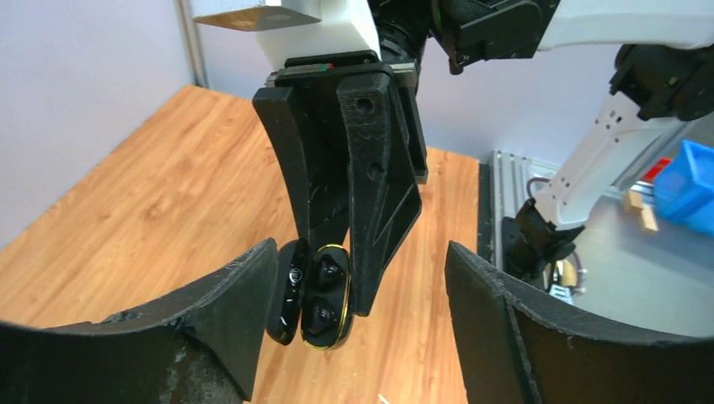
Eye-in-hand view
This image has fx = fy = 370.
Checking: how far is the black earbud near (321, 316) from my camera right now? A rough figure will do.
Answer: Close to 18 cm.
